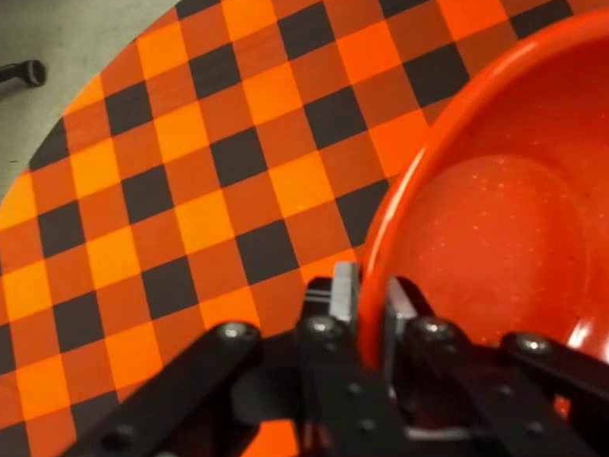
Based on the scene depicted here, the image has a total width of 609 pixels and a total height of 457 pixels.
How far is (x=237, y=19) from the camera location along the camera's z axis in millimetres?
487

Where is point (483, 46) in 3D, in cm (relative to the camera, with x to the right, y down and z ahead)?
(13.0, -13.4, 44.2)

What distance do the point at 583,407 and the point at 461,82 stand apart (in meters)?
0.361

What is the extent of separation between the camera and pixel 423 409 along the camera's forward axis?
121mm

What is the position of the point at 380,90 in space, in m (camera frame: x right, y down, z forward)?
(0.057, -0.105, 0.448)

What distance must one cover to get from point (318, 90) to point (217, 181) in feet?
0.351

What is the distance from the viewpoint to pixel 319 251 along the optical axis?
1.399 ft

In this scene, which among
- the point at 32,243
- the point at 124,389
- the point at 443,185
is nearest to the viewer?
the point at 443,185

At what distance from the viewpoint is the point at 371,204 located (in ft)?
1.405

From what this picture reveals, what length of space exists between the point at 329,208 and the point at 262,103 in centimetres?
10.5

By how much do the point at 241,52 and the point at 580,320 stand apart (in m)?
0.346

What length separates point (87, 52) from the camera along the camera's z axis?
1374 mm

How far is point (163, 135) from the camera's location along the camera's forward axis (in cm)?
47.4

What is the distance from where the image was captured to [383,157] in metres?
0.435

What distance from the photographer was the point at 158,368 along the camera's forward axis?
42.8 centimetres

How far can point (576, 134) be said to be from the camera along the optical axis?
20.5cm

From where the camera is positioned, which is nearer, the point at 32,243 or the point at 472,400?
the point at 472,400

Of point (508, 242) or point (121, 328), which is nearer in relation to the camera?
point (508, 242)

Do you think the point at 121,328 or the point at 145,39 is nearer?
the point at 121,328

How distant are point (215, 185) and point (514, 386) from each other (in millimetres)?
374

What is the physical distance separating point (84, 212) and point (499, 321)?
36.2 centimetres

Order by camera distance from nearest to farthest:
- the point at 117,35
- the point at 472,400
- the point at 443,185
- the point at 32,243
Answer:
1. the point at 472,400
2. the point at 443,185
3. the point at 32,243
4. the point at 117,35

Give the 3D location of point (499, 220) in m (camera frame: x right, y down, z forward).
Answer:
(0.069, -0.003, 0.214)
